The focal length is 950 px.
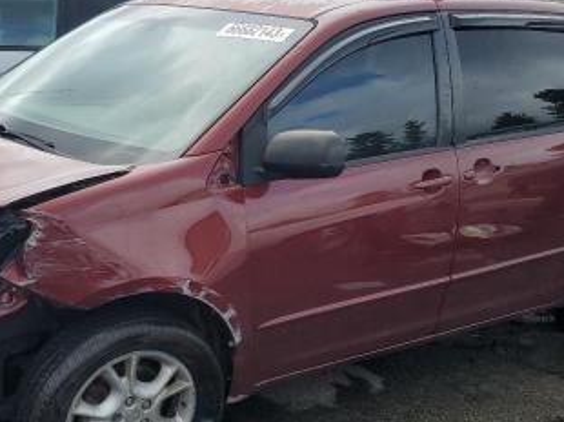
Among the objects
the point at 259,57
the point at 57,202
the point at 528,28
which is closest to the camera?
the point at 57,202

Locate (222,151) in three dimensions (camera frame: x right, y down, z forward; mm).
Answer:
(-219, -218, 3510)

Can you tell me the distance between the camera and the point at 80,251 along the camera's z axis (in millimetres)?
3135

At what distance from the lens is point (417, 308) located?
424 centimetres

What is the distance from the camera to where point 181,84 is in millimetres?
3850

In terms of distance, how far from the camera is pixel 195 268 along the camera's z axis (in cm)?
338

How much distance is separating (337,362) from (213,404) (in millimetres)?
654

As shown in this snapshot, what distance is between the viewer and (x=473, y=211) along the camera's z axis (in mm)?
4309

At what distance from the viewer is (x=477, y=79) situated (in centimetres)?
441

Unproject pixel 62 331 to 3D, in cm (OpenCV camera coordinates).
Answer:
(-77, 42, 326)

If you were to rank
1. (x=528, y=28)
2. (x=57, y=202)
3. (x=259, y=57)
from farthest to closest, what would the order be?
(x=528, y=28), (x=259, y=57), (x=57, y=202)

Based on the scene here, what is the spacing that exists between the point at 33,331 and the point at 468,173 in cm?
206

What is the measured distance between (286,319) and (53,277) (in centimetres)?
102

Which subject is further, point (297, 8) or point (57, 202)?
point (297, 8)

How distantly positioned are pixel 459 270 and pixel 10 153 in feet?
6.72

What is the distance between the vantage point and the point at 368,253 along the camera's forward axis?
154 inches

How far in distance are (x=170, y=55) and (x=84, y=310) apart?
133 cm

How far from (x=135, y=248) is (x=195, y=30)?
4.30 ft

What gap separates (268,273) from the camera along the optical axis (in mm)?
3605

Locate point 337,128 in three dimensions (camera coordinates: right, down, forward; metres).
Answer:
(0.22, -0.33, 3.86)

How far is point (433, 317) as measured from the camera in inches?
171

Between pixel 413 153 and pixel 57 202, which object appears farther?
pixel 413 153
